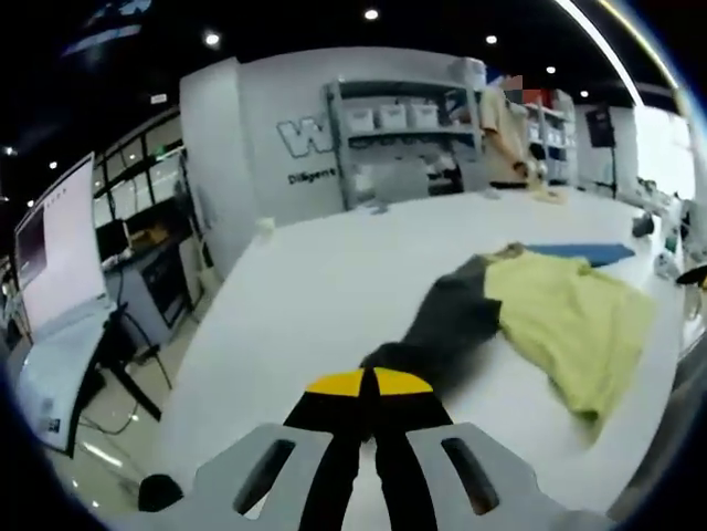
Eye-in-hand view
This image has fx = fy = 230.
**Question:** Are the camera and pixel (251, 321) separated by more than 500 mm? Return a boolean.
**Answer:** false

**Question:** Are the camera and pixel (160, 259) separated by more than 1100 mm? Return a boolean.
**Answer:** true

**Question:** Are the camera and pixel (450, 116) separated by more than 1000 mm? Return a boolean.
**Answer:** true

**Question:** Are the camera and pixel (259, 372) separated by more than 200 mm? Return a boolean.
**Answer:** true

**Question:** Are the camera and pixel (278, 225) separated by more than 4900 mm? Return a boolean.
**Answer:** false

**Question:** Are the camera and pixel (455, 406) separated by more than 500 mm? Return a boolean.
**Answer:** false

